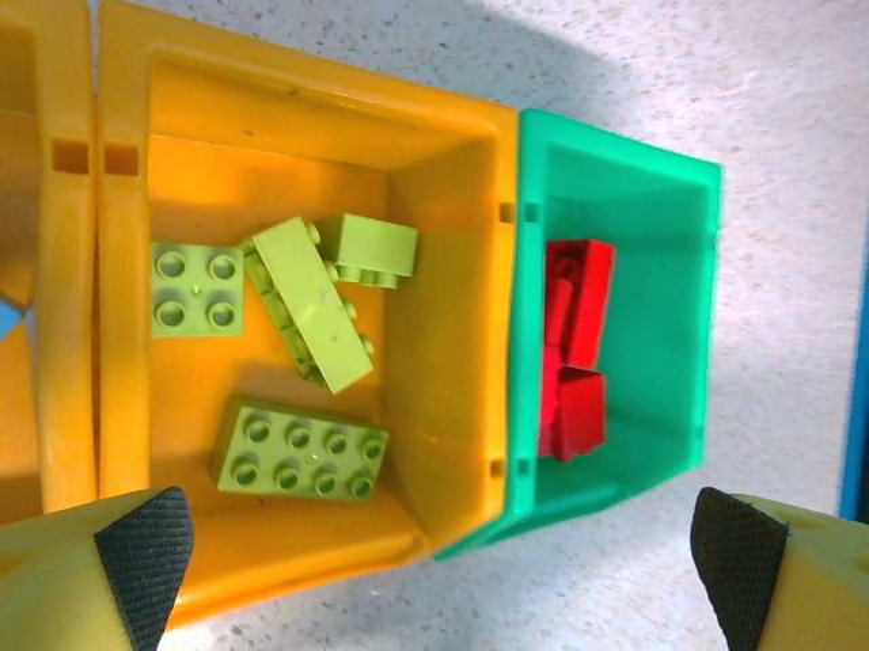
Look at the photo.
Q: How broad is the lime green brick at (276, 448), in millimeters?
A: 31 mm
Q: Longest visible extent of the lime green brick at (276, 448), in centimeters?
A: 6.5 cm
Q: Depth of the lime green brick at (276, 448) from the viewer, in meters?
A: 0.198 m
